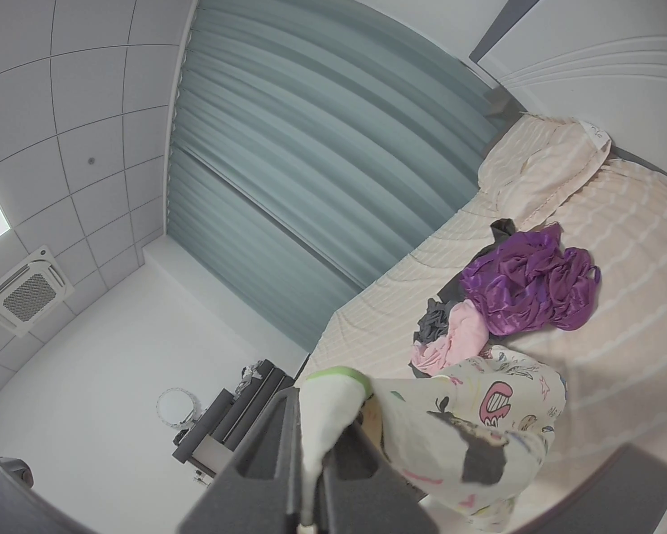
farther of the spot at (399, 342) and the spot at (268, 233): spot at (268, 233)
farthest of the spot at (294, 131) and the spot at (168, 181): spot at (168, 181)
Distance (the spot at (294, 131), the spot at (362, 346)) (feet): 5.0
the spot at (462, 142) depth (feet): 4.2
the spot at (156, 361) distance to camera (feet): 7.7
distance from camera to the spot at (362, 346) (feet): 3.7
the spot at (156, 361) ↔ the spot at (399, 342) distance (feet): 10.1
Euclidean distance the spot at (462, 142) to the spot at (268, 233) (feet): 5.9
